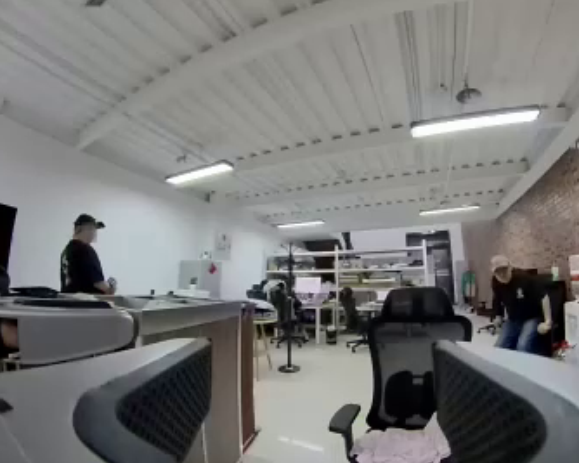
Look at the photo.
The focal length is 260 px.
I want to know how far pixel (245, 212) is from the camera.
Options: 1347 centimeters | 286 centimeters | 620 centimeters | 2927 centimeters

620 centimeters

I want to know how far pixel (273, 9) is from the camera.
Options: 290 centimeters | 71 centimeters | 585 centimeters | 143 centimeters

143 centimeters

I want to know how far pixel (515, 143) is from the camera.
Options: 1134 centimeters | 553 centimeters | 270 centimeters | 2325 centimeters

270 centimeters

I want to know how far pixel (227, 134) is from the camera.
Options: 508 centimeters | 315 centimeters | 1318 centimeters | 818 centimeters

315 centimeters

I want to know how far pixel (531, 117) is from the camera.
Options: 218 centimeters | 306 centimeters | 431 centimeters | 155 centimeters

155 centimeters

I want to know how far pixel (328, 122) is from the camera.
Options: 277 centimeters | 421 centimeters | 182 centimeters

277 centimeters

